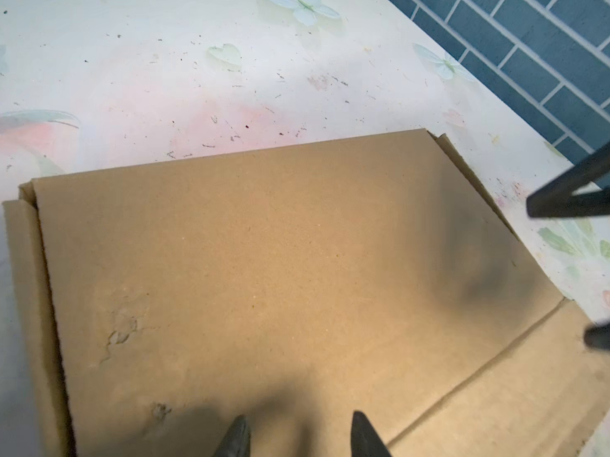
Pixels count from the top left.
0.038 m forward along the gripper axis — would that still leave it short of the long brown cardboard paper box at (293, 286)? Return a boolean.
true
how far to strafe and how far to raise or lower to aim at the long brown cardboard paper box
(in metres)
0.001 left, 0.016 up
